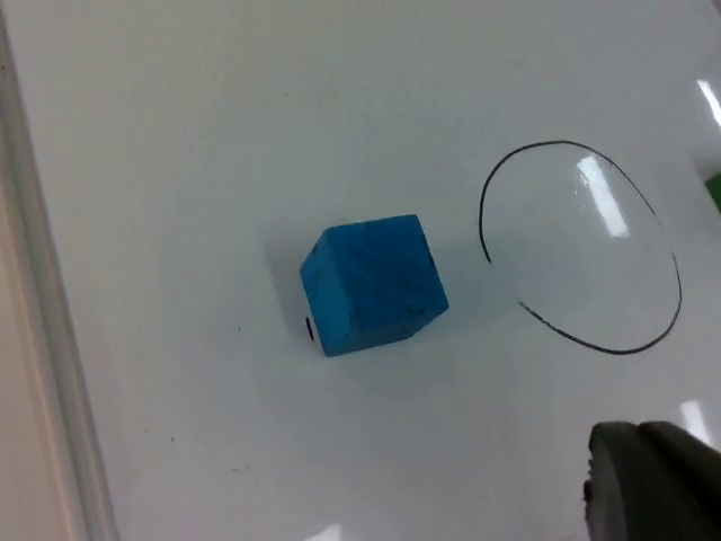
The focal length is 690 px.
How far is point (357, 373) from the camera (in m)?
0.352
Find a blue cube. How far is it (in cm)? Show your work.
Location: (368, 275)
Edges: (308, 300), (434, 264)
Apparent span = √((434 - 308)² + (300 - 264)²) = 131 px
Real span ≈ 6.6 cm
Distance = focal length · real span / apparent span = 690 · 6.6 / 131 = 34.8 cm
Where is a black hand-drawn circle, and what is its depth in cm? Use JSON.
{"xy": [559, 141], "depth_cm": 46.8}
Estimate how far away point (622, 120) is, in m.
0.499
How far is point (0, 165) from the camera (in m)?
0.331
